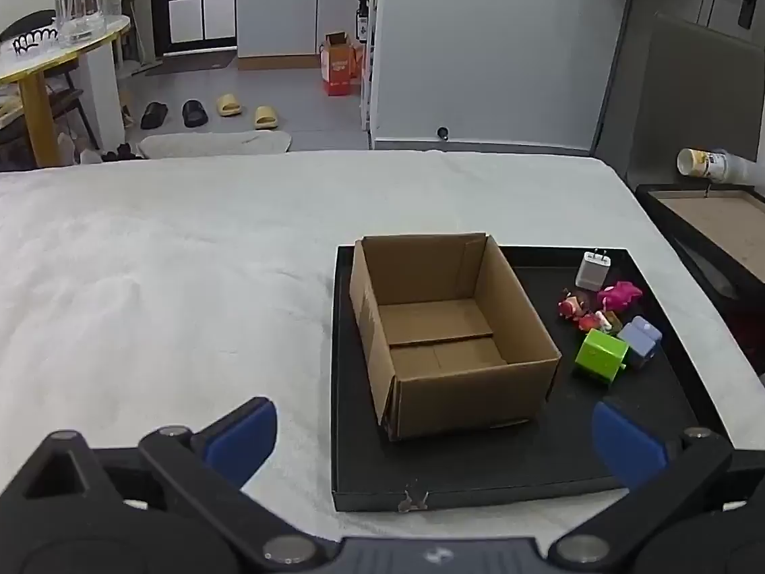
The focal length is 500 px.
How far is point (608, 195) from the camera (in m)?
0.856
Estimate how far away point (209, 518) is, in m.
0.064
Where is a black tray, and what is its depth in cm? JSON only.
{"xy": [545, 457], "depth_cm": 44.5}
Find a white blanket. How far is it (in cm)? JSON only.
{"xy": [130, 296], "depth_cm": 54.9}
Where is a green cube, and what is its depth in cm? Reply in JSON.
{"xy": [602, 354], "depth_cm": 50.0}
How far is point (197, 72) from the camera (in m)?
2.519
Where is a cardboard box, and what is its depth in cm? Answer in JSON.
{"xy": [460, 351], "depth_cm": 52.5}
